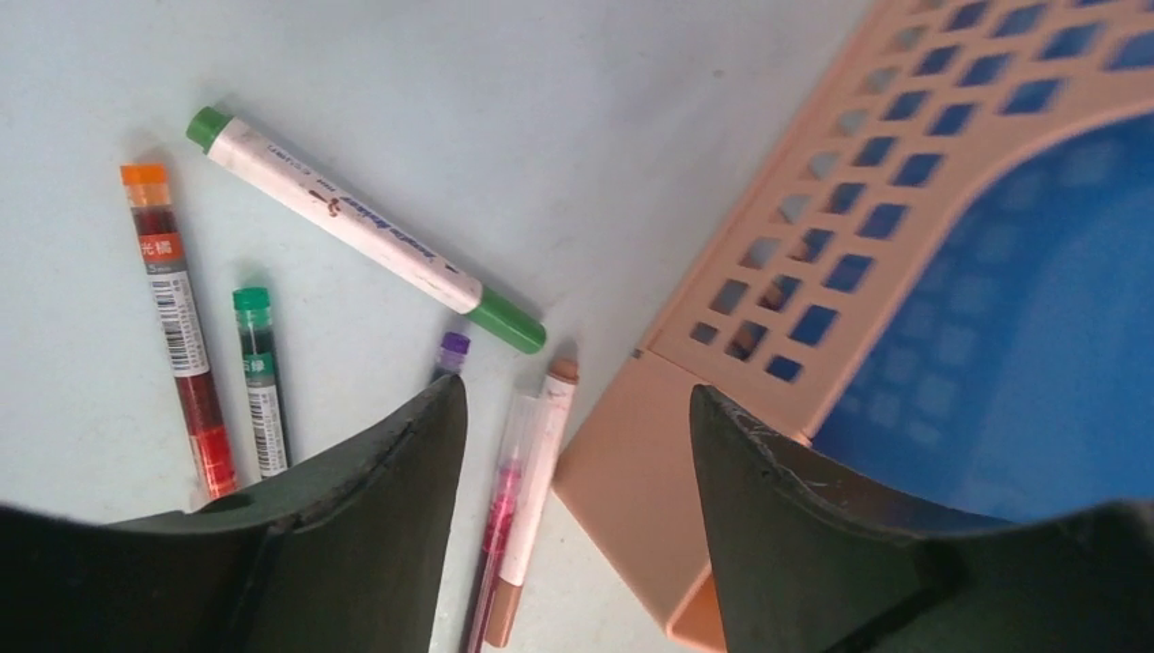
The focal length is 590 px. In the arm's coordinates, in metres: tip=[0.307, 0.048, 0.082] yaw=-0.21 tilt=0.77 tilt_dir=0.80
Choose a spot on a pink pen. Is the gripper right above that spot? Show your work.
Pink pen: pixel (523, 411)
Where the gripper would land: (490, 339)
Gap right in the image ≈ 0.012 m
Gap up in the image ≈ -0.030 m
Image right, in the arm's axes = (cos(yaw), sin(yaw)) = (cos(-0.21), sin(-0.21)) = (0.978, -0.208)
Image up, in the arm's axes = (-sin(yaw), cos(yaw)) = (0.208, 0.978)
Move = gap right × image right + gap up × image up = 0.012 × (0.978, -0.208) + (-0.030) × (0.208, 0.978) = (0.005, -0.032) m
Goal = tip + move = (0.307, 0.048) + (0.005, -0.032) = (0.312, 0.016) m
Length of the move = √(0.005² + (-0.032)²) = 0.032 m
Lined up (within 0.02 m)? 0.032 ≥ 0.02, so no
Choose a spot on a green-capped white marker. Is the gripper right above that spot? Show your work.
Green-capped white marker: pixel (234, 143)
Where the gripper would land: (490, 339)
Gap right in the image ≈ -0.071 m
Gap up in the image ≈ 0.064 m
Image right, in the arm's axes = (cos(yaw), sin(yaw)) = (cos(-0.21), sin(-0.21)) = (0.978, -0.208)
Image up, in the arm's axes = (-sin(yaw), cos(yaw)) = (0.208, 0.978)
Move = gap right × image right + gap up × image up = -0.071 × (0.978, -0.208) + 0.064 × (0.208, 0.978) = (-0.056, 0.077) m
Goal = tip + move = (0.307, 0.048) + (-0.056, 0.077) = (0.251, 0.125) m
Length of the move = √((-0.056)² + 0.077²) = 0.095 m
Lined up (within 0.02 m)? 0.095 ≥ 0.02, so no
